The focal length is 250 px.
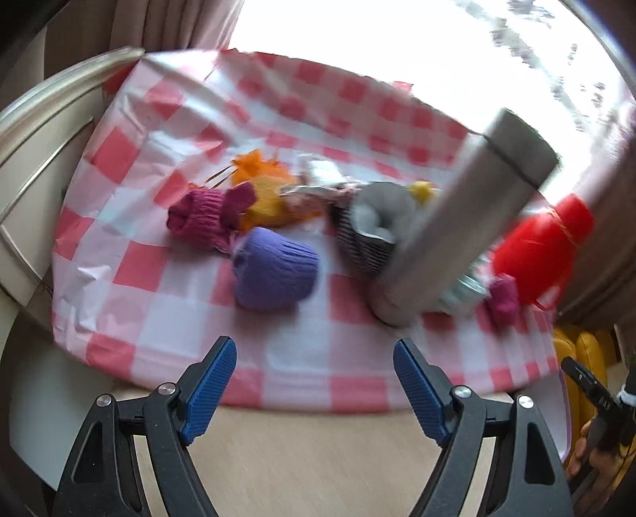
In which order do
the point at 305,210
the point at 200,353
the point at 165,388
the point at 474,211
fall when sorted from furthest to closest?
1. the point at 305,210
2. the point at 200,353
3. the point at 474,211
4. the point at 165,388

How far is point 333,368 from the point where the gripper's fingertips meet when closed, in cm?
9.1

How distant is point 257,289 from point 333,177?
0.211 meters

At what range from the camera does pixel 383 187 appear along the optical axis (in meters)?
0.223

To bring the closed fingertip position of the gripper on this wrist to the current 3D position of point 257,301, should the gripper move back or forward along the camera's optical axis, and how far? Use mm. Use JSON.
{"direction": "forward", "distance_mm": 57}

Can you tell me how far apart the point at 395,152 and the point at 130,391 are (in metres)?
0.662

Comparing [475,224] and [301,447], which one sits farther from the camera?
[301,447]

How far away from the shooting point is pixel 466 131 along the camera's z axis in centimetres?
49.6

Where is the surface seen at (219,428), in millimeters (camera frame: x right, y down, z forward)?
(-73, 119, 152)

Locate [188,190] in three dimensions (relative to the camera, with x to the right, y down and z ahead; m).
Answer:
(-0.165, -0.110, 0.280)

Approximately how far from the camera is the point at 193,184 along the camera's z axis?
28.8 cm

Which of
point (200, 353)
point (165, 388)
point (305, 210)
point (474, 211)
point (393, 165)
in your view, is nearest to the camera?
point (165, 388)

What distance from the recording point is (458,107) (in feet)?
1.688

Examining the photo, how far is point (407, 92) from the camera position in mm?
443

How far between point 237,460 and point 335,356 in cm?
12.5

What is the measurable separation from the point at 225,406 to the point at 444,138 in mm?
709

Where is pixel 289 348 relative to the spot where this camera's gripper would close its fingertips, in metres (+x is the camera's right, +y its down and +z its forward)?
(-0.021, 0.030, 0.075)

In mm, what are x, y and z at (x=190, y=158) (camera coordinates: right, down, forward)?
(-170, -159, 281)

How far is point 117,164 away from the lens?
0.201 meters

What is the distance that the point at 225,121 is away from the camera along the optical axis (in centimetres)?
32.8

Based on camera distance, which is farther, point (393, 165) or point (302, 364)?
point (393, 165)

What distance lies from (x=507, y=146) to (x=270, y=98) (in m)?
0.492

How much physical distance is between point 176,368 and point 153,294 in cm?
7.5

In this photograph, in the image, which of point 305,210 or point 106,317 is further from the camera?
point 305,210

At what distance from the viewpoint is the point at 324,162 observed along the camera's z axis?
34.3cm

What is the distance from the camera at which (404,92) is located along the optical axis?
1.455ft

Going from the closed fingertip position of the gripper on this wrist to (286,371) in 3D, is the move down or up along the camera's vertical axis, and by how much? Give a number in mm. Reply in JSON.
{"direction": "down", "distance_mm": 46}
